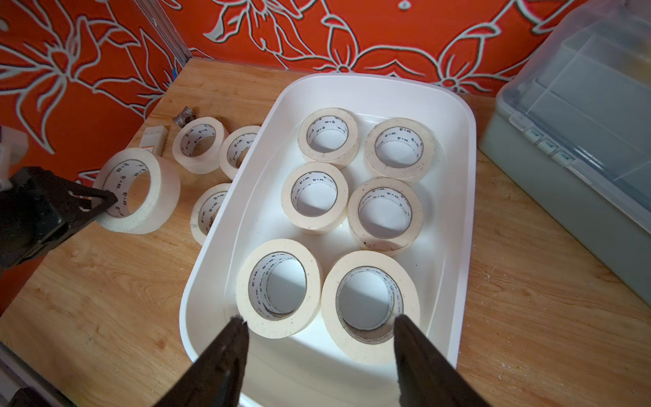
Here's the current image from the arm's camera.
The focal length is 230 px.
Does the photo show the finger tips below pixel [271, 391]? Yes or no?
no
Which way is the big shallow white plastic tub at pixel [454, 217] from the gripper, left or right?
right
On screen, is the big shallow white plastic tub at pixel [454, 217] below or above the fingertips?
above
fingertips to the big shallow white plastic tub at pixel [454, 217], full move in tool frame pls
right by 18.5 cm, then down by 7.3 cm, then forward by 20.8 cm
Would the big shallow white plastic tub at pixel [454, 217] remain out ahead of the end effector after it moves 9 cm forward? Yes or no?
yes
